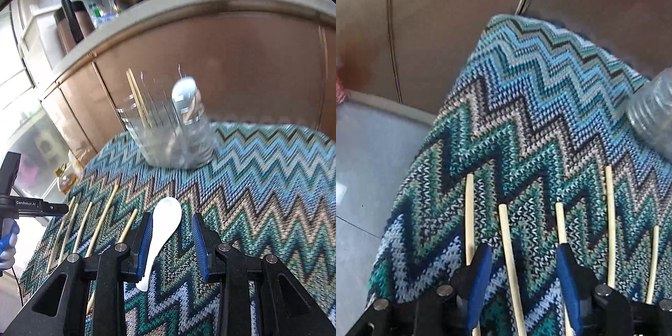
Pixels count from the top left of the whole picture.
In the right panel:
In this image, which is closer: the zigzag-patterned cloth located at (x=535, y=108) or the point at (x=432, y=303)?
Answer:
the point at (x=432, y=303)
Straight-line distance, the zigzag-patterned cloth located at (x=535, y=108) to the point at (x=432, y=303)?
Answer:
6.8 inches
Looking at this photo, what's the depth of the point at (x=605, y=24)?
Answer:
10.0 inches
